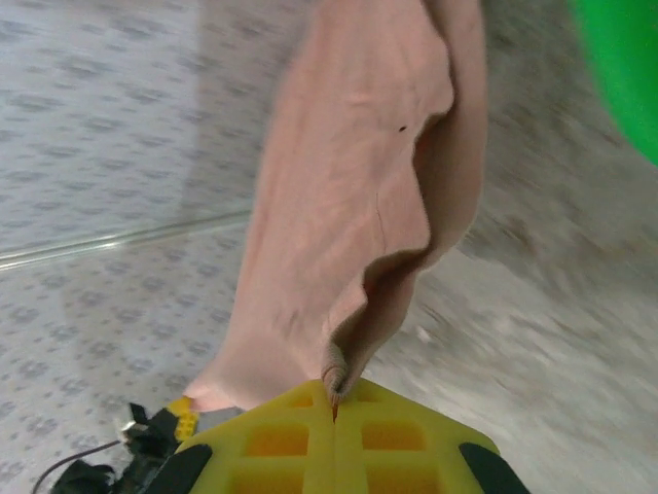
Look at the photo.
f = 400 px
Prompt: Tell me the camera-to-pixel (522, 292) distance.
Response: Around 13 inches.

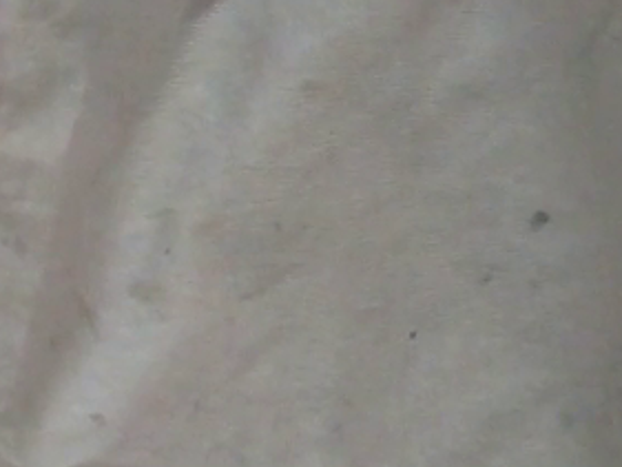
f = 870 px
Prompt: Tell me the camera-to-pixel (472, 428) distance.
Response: Around 9 inches.

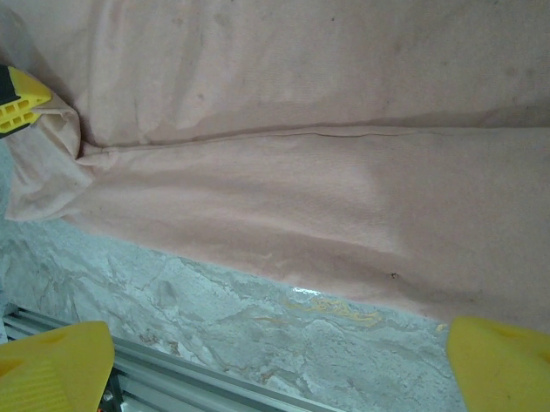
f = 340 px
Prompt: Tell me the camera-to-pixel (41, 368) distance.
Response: Around 3 inches.

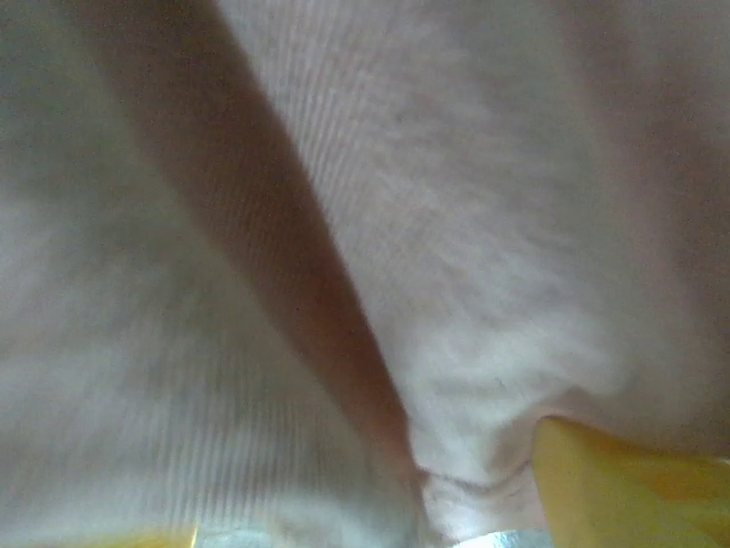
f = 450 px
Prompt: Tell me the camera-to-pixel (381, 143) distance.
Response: Around 3 inches.

